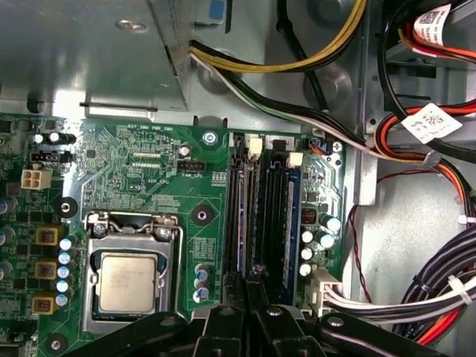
measured depth of the processor (inches) = 7.4
the processor aperture needed (inches) = 1.2
the board at pixel [162, 162] to the processor at pixel [127, 282] straight line (inches) = 2.6
